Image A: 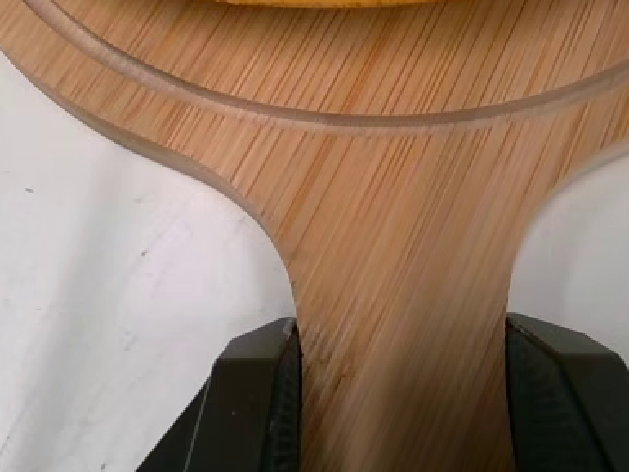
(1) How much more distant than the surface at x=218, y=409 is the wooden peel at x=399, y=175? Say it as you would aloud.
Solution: Three centimetres.
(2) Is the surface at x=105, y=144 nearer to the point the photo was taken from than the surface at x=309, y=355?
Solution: No.
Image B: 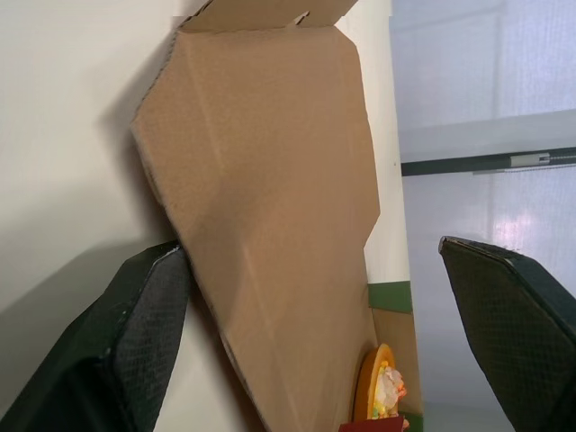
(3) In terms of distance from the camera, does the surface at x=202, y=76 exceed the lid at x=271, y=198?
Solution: No.
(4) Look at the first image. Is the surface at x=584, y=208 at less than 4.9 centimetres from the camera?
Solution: No.
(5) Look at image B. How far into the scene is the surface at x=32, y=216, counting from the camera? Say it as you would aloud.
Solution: Seven centimetres.
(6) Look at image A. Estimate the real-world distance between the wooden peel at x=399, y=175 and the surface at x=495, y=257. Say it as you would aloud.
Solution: Two centimetres.
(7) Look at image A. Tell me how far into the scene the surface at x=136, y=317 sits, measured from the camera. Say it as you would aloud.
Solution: Eleven centimetres.
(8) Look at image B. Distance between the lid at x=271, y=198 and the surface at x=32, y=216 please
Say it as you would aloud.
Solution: Nine centimetres.
